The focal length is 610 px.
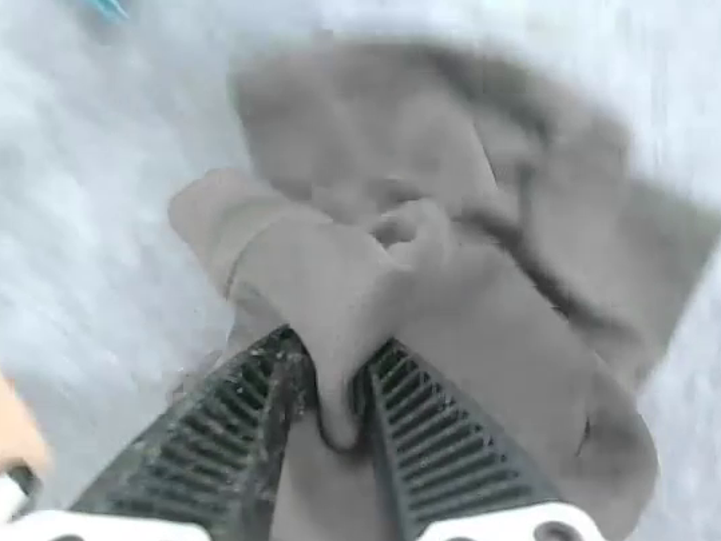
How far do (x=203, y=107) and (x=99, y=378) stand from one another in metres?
0.12

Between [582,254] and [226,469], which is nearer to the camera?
[226,469]

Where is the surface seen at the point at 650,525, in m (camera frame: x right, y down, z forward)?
(0.131, 0.116, 0.277)

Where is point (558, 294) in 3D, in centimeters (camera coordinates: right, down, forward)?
(7.8, 0.9, 23.9)

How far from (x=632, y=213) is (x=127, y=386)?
220mm

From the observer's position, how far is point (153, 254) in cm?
25.1

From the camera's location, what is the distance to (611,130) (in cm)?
25.0

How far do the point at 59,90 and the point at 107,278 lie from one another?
0.08 meters

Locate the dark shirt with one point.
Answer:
(525,266)

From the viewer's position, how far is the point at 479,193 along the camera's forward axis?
234mm

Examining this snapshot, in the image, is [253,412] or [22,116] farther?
[22,116]

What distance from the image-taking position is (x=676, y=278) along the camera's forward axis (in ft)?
0.82

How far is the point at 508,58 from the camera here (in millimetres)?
247

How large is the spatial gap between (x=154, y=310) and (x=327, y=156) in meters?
0.10

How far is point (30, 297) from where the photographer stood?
25.0cm

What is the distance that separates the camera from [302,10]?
0.25 metres

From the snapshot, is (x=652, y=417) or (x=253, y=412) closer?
(x=253, y=412)

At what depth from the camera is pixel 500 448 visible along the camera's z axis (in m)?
0.09
